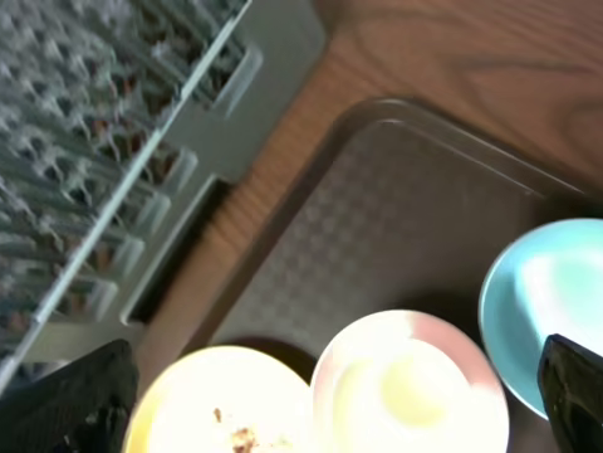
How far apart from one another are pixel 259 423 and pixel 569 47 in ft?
1.25

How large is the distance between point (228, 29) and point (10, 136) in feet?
1.14

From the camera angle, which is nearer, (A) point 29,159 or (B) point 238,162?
(B) point 238,162

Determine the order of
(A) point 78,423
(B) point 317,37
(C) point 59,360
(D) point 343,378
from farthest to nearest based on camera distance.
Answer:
(B) point 317,37 → (C) point 59,360 → (D) point 343,378 → (A) point 78,423

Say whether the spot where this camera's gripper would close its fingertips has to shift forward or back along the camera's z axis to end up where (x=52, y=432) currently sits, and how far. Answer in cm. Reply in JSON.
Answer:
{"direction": "back", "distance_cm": 2.3}

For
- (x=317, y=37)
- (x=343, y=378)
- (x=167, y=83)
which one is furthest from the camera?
(x=167, y=83)

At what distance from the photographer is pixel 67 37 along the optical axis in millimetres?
492

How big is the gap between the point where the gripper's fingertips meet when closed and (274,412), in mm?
247

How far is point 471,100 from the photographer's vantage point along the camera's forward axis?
0.32m

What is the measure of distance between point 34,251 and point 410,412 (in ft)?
1.30

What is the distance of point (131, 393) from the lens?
9.8cm

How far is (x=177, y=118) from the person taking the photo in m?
0.29

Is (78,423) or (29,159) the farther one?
(29,159)

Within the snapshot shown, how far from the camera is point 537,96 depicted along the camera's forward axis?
0.30m

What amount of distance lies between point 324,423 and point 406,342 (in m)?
0.08

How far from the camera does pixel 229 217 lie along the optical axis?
37.3 cm

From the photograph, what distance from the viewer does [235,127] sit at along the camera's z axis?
338 millimetres

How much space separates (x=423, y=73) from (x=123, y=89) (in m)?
0.31

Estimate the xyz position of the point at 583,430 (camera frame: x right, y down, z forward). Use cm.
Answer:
(5.7, 4.2, 7.9)

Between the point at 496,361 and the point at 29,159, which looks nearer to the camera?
the point at 496,361

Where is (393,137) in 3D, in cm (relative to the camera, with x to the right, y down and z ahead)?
(7.7, -7.4, 33.4)

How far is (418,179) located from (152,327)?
0.27 metres

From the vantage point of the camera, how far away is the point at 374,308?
310 millimetres

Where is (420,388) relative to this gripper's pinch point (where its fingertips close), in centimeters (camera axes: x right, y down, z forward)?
(7.6, 7.7, 18.0)

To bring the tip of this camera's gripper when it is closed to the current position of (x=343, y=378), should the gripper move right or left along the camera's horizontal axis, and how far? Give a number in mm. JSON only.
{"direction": "right", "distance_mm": 23}

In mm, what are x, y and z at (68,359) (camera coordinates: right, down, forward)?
(-181, 103, 329)

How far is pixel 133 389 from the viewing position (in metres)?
0.10
